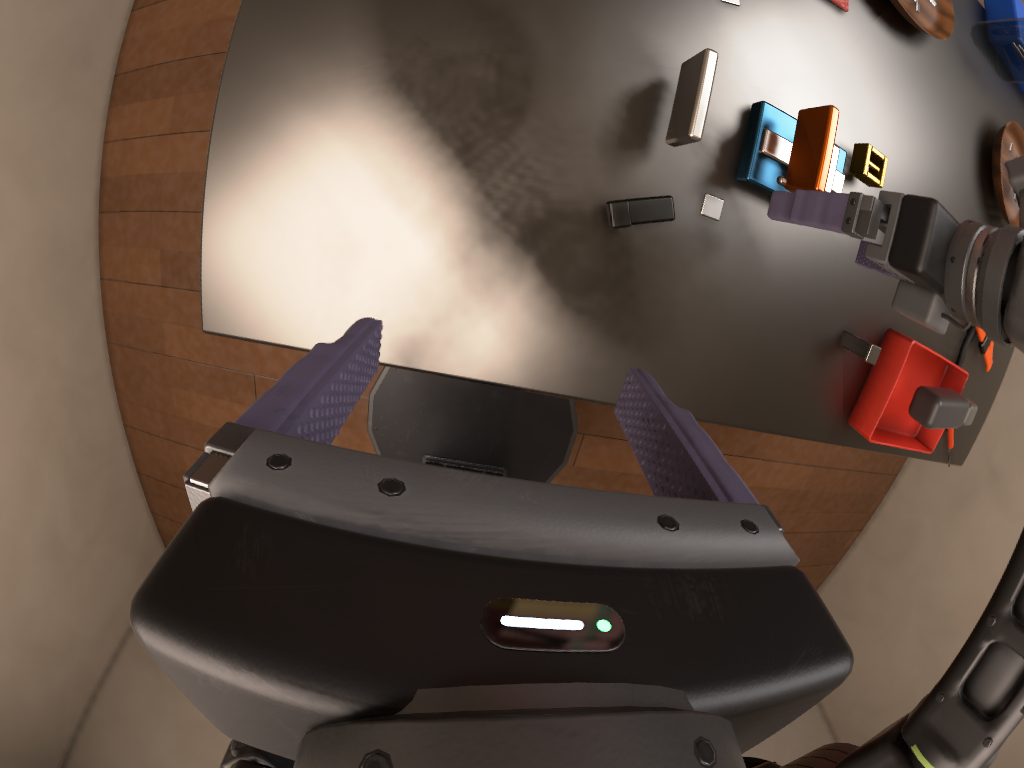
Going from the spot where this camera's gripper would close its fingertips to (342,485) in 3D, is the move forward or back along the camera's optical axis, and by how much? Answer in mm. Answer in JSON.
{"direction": "back", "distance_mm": 122}

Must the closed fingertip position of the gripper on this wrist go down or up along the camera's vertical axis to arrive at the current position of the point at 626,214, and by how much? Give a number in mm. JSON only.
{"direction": "up", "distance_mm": 160}

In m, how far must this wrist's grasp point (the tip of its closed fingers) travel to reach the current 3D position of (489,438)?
0.983

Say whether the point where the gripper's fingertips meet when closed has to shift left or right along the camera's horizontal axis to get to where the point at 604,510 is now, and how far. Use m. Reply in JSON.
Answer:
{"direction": "right", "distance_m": 0.020}

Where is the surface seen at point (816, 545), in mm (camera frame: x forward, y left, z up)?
(1856, -1750, -928)

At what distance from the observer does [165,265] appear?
111.9 cm

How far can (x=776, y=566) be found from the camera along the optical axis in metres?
0.065

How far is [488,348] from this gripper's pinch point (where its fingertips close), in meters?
0.279

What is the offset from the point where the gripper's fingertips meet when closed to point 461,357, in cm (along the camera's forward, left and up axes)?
(27.9, 5.2, 2.2)

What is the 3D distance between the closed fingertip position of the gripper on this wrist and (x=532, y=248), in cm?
26.7

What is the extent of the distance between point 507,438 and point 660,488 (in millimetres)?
1029

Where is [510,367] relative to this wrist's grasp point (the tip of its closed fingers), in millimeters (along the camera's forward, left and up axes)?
(286, -2, 11)

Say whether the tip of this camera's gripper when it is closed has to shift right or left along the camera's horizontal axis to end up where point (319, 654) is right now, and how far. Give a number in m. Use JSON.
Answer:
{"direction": "left", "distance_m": 0.018}

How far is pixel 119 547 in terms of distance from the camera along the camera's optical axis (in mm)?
1325

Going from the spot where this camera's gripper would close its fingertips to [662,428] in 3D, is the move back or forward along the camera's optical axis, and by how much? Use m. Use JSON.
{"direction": "back", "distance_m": 0.042}

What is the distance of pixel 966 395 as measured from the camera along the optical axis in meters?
0.527

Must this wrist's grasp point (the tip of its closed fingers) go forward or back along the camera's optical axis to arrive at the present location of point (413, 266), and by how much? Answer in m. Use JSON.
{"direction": "forward", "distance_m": 0.234}

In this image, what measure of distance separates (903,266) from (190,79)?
1754mm

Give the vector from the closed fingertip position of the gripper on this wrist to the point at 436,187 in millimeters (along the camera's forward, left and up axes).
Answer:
(201, 72, 190)

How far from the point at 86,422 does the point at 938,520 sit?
4113mm
